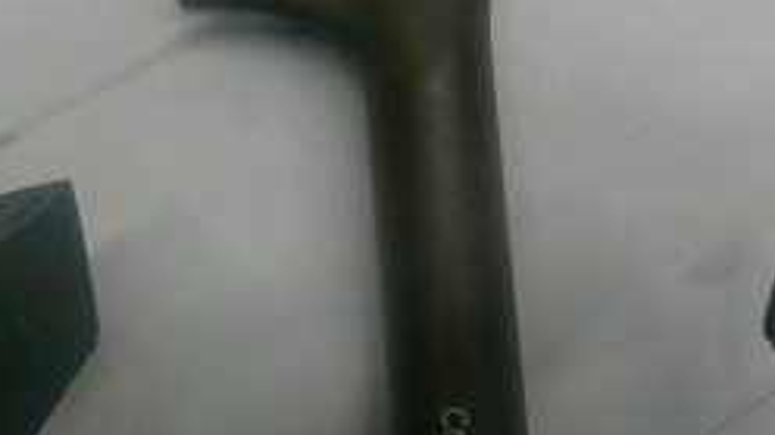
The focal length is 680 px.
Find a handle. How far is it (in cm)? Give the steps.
Location: (448, 301)
Endpoints: (388, 341), (516, 331)
Span in the image = √((516 − 388)² + (341 − 331)²) = 128 px
Real span ≈ 1.7 cm
Distance = focal length × real span / span in the image = 680 × 1.7 / 128 = 9.0 cm
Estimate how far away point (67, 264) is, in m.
0.076
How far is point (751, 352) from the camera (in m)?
0.107
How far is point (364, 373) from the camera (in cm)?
10.3
